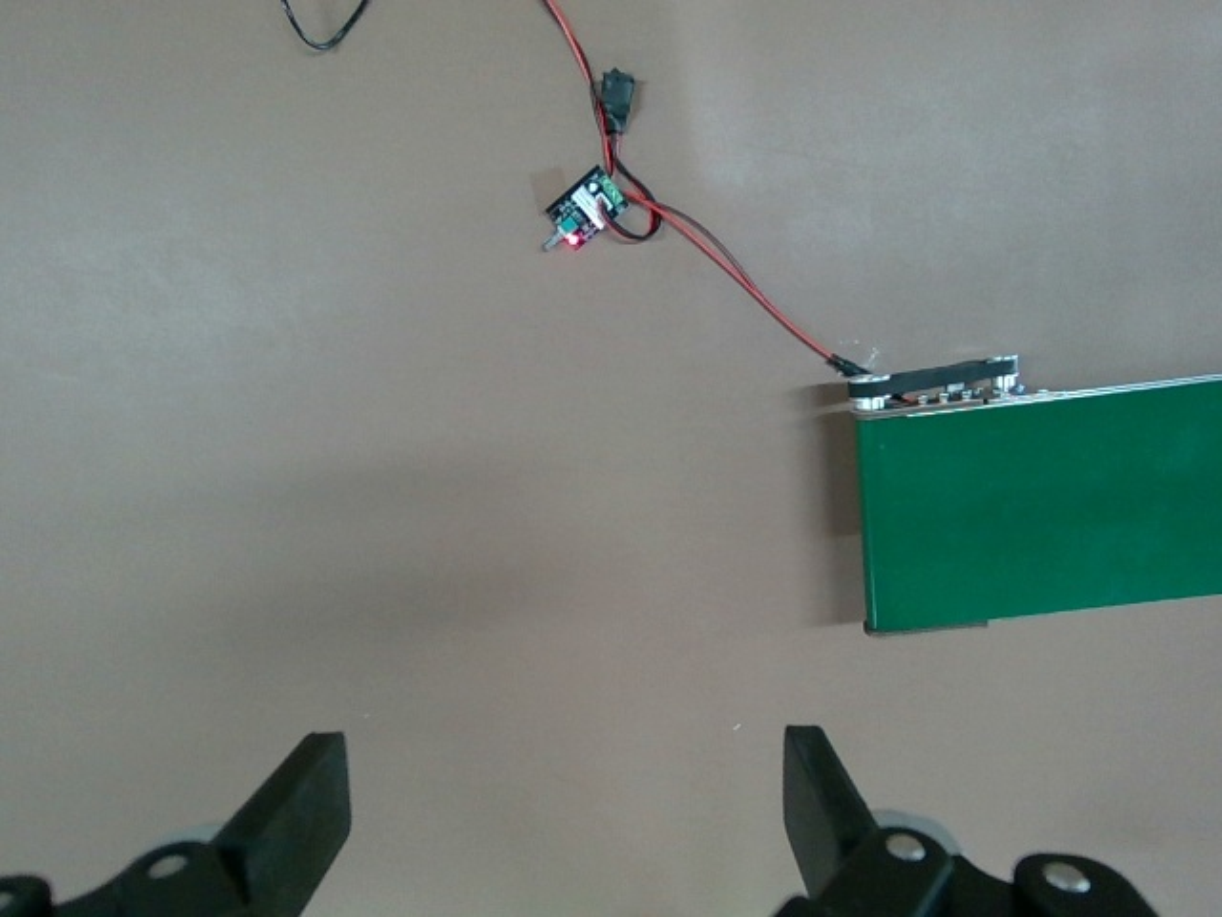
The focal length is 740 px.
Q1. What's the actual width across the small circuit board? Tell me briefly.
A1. Something like 3.5 cm.

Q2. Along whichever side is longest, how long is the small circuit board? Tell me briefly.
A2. About 6.3 cm.

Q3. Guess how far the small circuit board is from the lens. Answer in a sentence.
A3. It's 51.0 cm away.

